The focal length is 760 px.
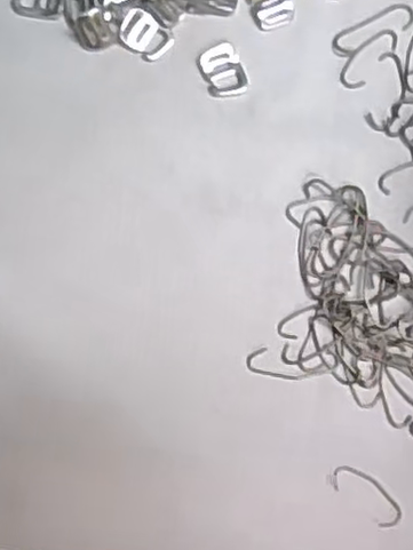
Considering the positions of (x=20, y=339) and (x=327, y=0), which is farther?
(x=327, y=0)

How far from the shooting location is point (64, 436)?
328 millimetres

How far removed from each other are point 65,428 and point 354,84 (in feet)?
0.685

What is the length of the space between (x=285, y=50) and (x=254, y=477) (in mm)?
201

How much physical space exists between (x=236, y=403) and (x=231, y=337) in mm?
30

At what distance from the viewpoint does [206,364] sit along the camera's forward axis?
34.4 cm

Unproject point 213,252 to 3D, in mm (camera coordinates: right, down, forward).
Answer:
(3, -10, 349)

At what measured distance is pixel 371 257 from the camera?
353 mm

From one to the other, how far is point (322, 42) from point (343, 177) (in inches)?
2.62

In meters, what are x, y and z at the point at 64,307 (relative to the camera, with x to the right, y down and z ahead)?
(-0.062, 0.014, 0.335)

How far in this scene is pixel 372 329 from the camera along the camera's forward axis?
35.0 cm

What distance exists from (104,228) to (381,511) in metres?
0.180

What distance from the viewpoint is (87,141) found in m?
0.346

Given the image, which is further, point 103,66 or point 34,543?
point 103,66

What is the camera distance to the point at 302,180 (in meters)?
0.357

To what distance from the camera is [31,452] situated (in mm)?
325

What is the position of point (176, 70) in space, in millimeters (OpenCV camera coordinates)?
(-14, -96, 359)

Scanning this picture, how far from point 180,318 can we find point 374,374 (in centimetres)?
9.4

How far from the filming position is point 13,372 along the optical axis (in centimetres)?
33.0

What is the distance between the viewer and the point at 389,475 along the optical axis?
0.343 metres

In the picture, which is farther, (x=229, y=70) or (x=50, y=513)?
(x=229, y=70)
